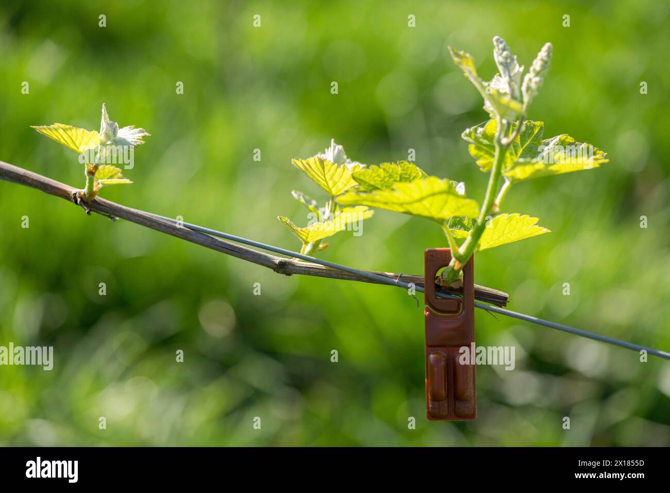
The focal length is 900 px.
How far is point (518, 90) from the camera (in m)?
0.32
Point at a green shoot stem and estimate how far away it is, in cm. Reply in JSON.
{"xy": [484, 212], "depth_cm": 33.1}
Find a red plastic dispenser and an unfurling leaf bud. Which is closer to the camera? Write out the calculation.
Red plastic dispenser: pixel (448, 345), depth ≈ 39.6 cm
Unfurling leaf bud: pixel (536, 75), depth ≈ 30.8 cm
Depths: 30.8 < 39.6
Answer: unfurling leaf bud
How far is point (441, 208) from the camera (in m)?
0.33
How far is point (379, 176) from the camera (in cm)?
35.4
